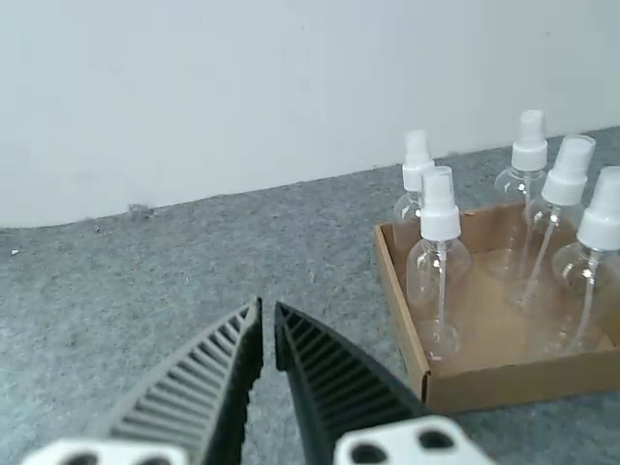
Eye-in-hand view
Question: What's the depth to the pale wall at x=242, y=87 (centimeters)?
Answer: About 53.5 cm

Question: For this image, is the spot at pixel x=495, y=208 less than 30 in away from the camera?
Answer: Yes

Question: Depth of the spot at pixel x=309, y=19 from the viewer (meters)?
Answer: About 0.496 m

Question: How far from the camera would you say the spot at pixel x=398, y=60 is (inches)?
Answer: About 20.9 in

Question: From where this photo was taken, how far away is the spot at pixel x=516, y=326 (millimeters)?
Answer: About 367 mm

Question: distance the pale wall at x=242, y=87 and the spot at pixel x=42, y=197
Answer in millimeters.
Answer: About 316 mm

